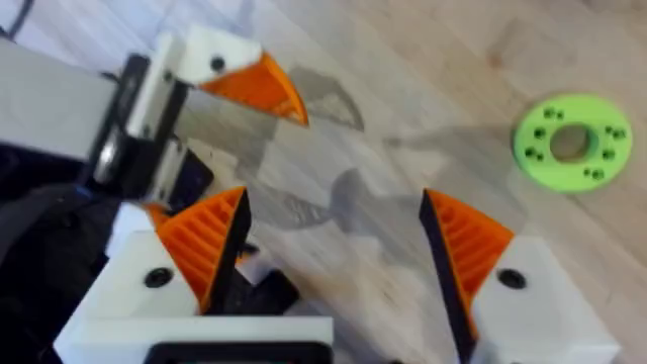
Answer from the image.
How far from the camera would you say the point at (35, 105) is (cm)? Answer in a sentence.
The point at (35, 105) appears at a camera distance of 20.8 cm.
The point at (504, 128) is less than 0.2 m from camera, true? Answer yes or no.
No.
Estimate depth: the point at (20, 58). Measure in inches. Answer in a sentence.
The z-distance from the camera to the point at (20, 58) is 7.8 in.
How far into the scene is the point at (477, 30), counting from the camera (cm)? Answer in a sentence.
The distance between the lens and the point at (477, 30) is 35.4 cm.
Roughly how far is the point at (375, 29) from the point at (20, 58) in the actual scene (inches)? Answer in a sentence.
The straight-line distance between the point at (375, 29) and the point at (20, 58) is 11.5 in.
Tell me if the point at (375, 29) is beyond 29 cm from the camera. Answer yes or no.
Yes.
